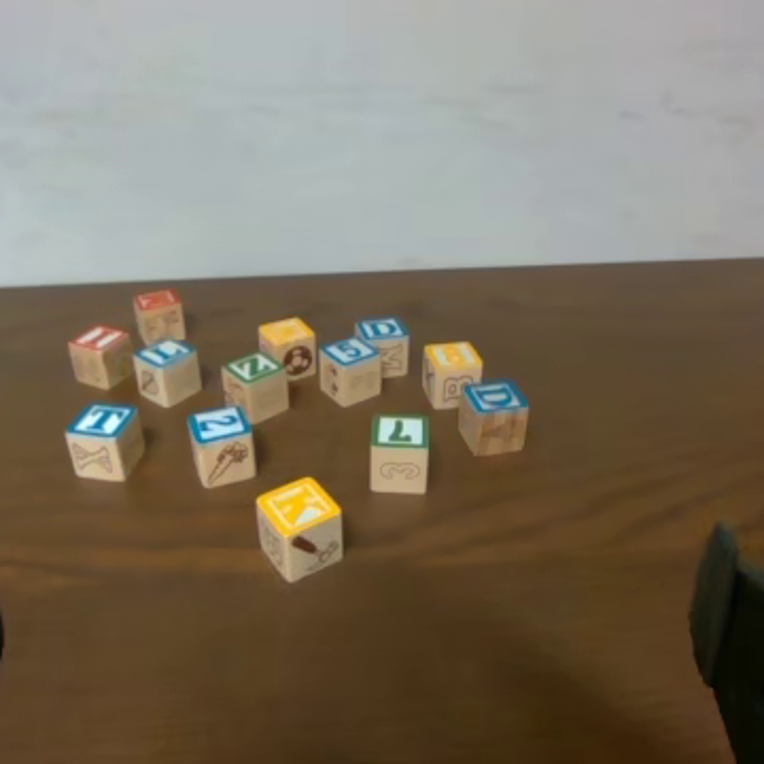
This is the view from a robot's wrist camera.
### Which way does the block near (296, 508) slide in the picture if it's pulled away from the umbrella-marked cube near (495, 410), left or right?
left

### To move the view from the umbrella-marked cube near (495, 410) over to the block near (296, 508), should the camera pan right or left?
left

